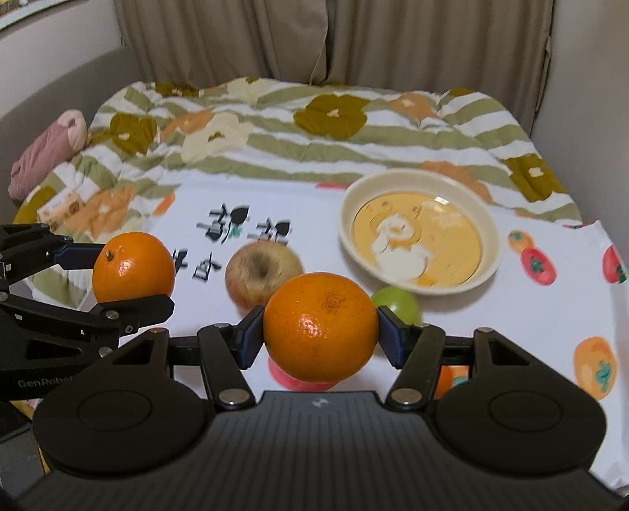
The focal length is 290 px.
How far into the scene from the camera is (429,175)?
1.227ft

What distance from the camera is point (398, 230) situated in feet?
1.125

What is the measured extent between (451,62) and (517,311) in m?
1.233

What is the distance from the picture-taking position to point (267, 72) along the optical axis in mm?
1213

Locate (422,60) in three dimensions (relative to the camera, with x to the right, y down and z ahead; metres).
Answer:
(0.468, -0.809, 1.068)

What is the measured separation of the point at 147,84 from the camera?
1.108 metres

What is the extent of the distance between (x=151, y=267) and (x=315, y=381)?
111 mm

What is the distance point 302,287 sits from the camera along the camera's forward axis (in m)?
0.124

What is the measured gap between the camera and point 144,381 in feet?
0.182

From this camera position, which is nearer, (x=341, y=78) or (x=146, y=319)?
(x=146, y=319)

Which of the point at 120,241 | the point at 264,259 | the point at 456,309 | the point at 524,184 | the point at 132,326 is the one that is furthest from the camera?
the point at 524,184

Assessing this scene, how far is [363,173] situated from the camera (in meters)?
0.716

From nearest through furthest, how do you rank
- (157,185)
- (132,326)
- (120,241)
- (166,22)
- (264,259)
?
1. (132,326)
2. (120,241)
3. (264,259)
4. (157,185)
5. (166,22)

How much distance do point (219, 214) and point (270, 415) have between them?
14.25 inches

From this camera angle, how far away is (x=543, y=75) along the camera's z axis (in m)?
0.862

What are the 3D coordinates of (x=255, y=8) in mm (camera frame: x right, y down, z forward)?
(-273, -1021, 962)

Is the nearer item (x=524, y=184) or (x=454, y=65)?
(x=524, y=184)

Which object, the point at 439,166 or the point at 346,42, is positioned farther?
the point at 346,42

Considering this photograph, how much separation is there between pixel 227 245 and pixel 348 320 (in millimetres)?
261

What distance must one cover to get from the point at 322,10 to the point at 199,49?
715mm

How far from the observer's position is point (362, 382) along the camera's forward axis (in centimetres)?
23.0

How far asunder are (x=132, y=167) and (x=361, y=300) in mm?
988

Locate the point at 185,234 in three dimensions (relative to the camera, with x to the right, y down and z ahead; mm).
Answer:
(-174, -9, 357)
